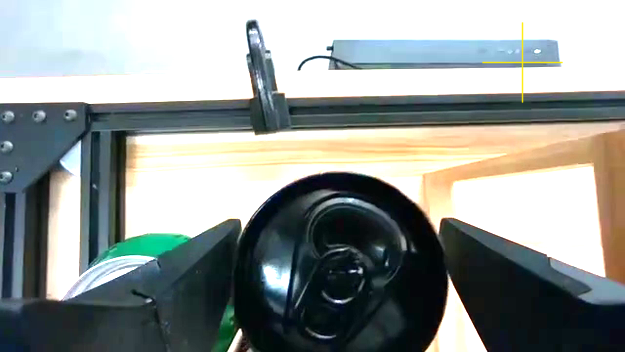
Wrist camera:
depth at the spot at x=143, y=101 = 226 millimeters
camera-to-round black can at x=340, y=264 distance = 95 millimeters
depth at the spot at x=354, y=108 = 228 millimeters
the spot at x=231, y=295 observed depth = 97 millimeters
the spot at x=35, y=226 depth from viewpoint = 217 millimeters
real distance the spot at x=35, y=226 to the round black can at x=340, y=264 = 235 millimeters
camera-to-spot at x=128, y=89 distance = 227 millimeters
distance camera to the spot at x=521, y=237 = 235 millimeters
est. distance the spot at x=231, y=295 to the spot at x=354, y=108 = 167 millimeters
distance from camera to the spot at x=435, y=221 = 231 millimeters
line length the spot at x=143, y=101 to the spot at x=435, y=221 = 229 millimeters
